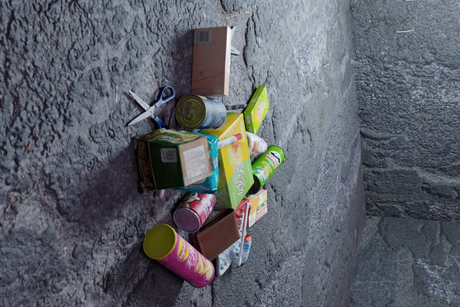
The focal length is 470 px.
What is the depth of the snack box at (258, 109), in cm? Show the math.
Edges: (266, 89), (246, 130)
Actual size across the view ≈ 14.1 cm
Size in pixels = √((266 - 246)² + (130 - 89)²) = 46 px
Depth = focal length × actual size / size in pixels = 470 × 14.1 / 46 = 144.1 cm
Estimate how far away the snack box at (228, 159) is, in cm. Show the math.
Edges: (227, 112), (241, 200)
Actual size across the view ≈ 22.2 cm
Size in pixels = √((241 - 227)² + (200 - 112)²) = 89 px
Depth = focal length × actual size / size in pixels = 470 × 22.2 / 89 = 117.2 cm
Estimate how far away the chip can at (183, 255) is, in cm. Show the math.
Edges: (147, 231), (207, 284)
Actual size across the view ≈ 17.0 cm
Size in pixels = √((207 - 147)² + (284 - 231)²) = 80 px
Depth = focal length × actual size / size in pixels = 470 × 17.0 / 80 = 99.9 cm
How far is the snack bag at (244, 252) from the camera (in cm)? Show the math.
Edges: (248, 234), (240, 266)
Actual size across the view ≈ 9.1 cm
Size in pixels = √((248 - 240)² + (266 - 234)²) = 33 px
Depth = focal length × actual size / size in pixels = 470 × 9.1 / 33 = 129.6 cm
